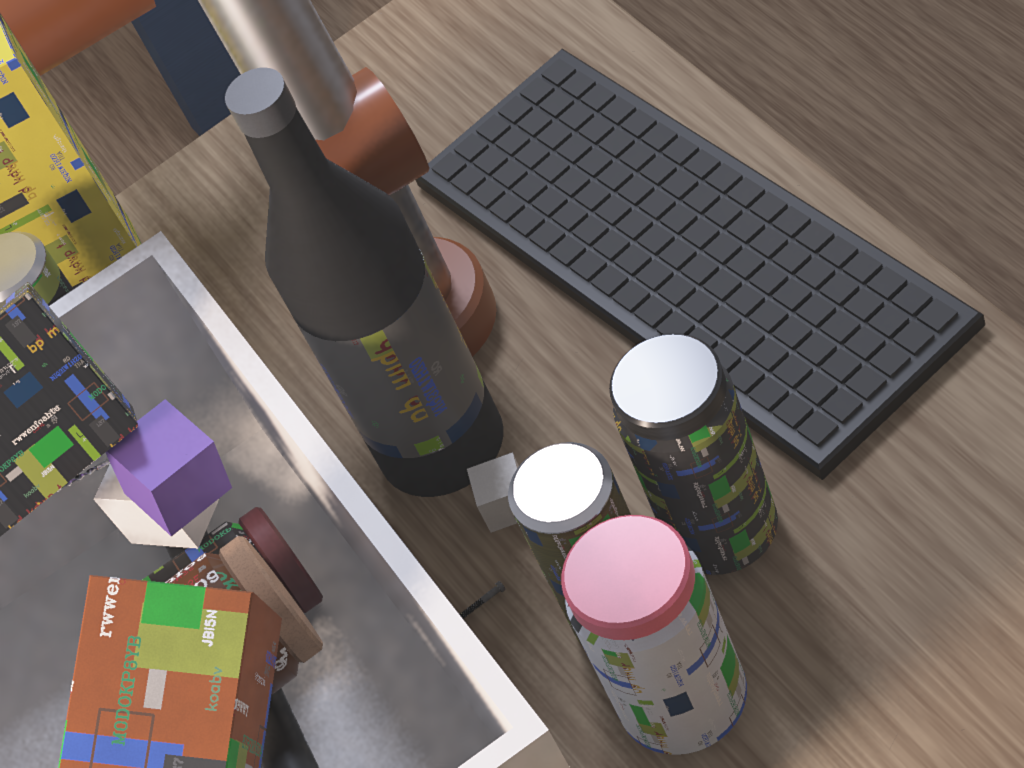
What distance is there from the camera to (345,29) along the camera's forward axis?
2883 millimetres

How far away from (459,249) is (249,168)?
0.208 meters

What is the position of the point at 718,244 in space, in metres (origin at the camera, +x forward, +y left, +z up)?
(1.357, -0.120, 0.081)

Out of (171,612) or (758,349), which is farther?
(758,349)

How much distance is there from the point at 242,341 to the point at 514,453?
0.198 m

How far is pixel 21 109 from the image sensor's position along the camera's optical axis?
1.355 meters

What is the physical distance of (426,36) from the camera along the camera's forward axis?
61.22 inches

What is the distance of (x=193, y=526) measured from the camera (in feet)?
4.132

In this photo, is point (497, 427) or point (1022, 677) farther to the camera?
point (497, 427)

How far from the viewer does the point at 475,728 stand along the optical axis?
1.228 meters

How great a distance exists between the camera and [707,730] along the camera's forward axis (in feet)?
3.836

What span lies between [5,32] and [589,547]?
490 millimetres

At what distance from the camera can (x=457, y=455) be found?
1305 millimetres

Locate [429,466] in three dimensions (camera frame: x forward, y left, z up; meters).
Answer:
(1.304, 0.046, -0.046)

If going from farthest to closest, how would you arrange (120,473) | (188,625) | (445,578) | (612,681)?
(445,578) → (120,473) → (612,681) → (188,625)

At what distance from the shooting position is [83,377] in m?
1.180

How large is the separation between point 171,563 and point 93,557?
118mm
